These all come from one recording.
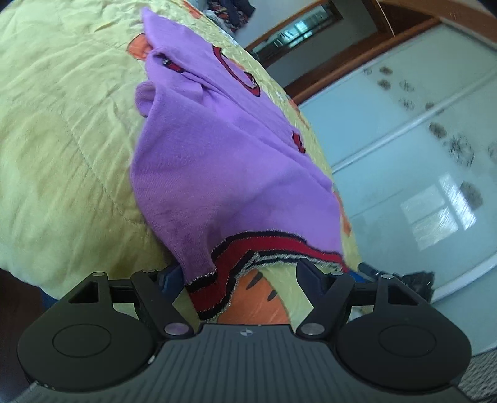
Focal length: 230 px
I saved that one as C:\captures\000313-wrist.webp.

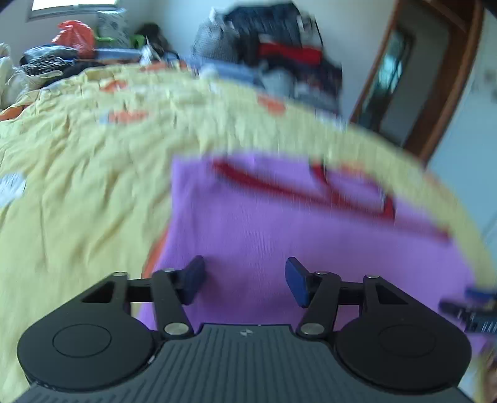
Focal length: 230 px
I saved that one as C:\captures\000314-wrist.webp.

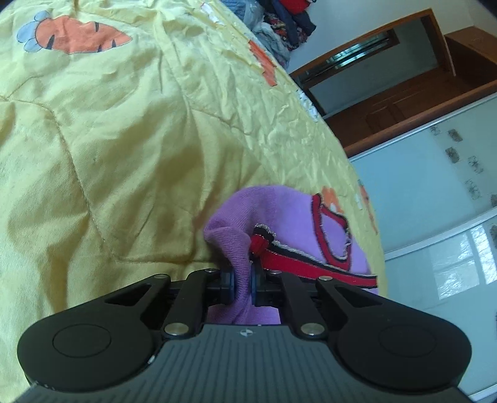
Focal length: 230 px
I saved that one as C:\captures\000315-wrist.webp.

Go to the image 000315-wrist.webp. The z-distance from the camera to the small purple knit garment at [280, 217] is 22 cm.
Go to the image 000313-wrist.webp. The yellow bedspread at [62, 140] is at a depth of 11 cm.
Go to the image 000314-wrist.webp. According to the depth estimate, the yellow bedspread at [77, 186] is 21 cm from the camera.
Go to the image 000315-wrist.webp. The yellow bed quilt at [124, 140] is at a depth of 12 cm.
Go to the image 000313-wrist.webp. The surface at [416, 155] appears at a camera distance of 82 cm.
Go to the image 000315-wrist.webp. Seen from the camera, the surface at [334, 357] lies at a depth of 5 cm.
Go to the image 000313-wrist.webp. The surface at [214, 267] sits 17 cm from the camera.
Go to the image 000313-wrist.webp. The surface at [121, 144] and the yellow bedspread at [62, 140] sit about 5 cm from each other.
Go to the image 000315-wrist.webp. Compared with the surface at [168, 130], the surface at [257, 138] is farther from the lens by 11 cm.
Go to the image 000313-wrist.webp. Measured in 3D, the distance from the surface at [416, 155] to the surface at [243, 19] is 197 cm.
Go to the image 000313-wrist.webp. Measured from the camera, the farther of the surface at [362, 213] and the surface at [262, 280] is the surface at [362, 213].
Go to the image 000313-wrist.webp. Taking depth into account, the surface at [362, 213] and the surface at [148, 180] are 95 cm apart.
